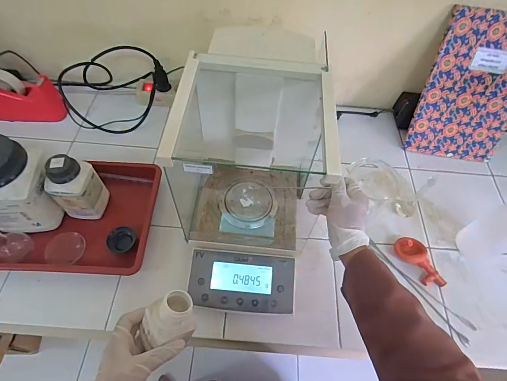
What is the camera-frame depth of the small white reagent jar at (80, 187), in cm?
59.8
